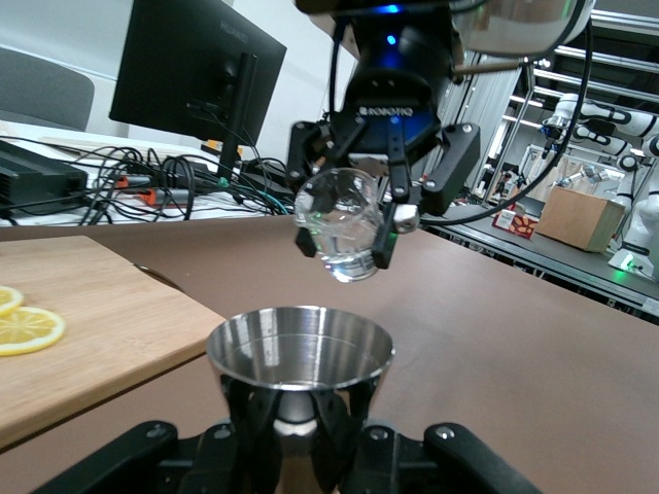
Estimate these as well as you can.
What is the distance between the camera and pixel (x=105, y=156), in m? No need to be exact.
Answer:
0.69 metres
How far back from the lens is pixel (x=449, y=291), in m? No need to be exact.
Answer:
0.77 metres
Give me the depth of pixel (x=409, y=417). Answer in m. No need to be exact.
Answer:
0.36 metres
